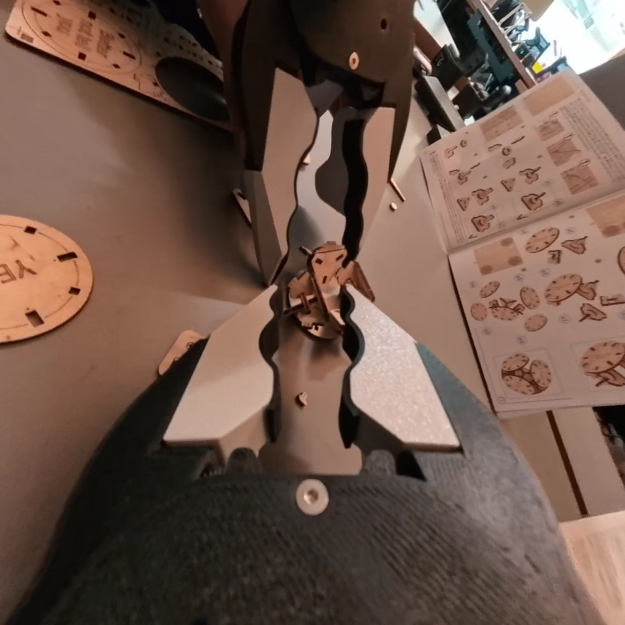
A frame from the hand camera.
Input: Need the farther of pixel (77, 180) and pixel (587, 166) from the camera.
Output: pixel (587, 166)
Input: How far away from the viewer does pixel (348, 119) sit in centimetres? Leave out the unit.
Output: 15.8
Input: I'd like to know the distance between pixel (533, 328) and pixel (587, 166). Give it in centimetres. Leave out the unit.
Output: 16.9
